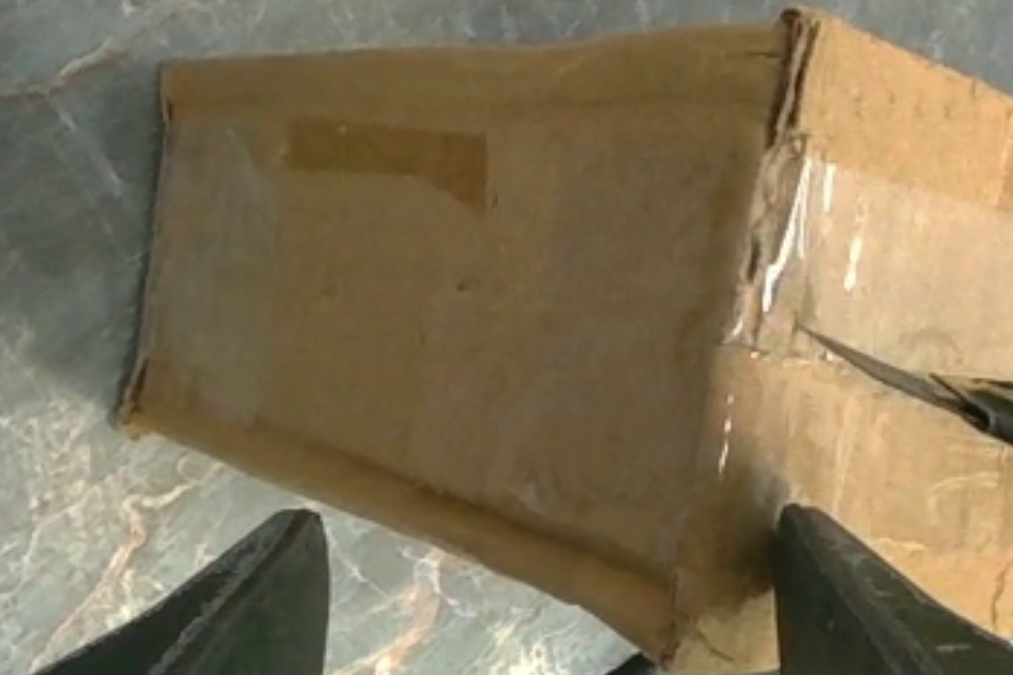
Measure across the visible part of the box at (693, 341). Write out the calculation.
True size ~ 7.2 cm
Edge pixels: (580, 603), (833, 21)
Size in pixels = sqrt((833 - 580)**2 + (603 - 21)**2) = 635 px
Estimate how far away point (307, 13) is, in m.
0.279
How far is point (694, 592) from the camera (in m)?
0.141
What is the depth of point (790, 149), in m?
0.136
